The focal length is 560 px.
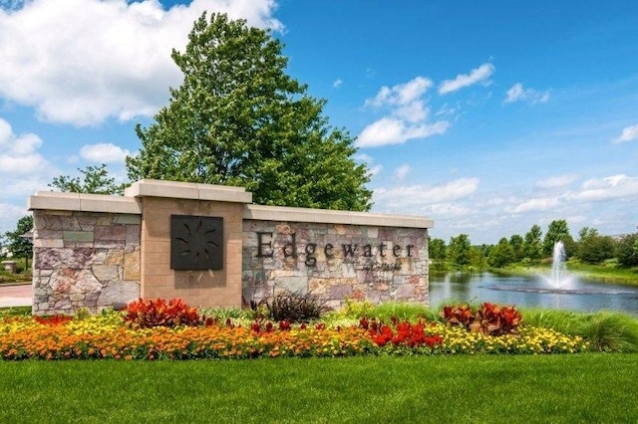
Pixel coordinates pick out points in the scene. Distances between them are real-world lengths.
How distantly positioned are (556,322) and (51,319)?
825 centimetres

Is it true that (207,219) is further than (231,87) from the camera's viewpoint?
No

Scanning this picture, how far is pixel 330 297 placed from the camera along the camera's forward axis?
12.8 m

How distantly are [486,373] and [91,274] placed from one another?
709 centimetres

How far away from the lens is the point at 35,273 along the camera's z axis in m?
9.72

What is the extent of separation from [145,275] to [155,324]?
220 cm

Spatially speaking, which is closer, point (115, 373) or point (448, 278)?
point (115, 373)

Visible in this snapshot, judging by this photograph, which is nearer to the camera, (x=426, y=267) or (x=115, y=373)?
(x=115, y=373)

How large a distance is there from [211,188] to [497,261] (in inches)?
2446

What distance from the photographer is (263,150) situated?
19938 mm

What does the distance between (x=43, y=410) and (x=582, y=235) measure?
75401 mm

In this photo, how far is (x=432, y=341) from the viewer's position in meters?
7.62

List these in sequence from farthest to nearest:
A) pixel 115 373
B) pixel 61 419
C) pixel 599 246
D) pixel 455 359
1. pixel 599 246
2. pixel 455 359
3. pixel 115 373
4. pixel 61 419

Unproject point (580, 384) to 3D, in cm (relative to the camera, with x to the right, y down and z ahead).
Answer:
(275, 182, 592)

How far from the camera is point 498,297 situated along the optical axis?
1046 inches

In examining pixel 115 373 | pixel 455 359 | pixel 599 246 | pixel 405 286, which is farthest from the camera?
pixel 599 246

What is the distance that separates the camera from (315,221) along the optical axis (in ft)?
41.3

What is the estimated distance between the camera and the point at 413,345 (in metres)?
7.59

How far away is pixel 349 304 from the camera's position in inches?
497

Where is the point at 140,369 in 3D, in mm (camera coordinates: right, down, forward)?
(-1939, 1712, 6102)

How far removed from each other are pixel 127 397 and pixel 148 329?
284 cm

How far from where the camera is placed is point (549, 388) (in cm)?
574

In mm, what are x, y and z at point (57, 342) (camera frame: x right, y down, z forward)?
(-3202, 1604, 6891)
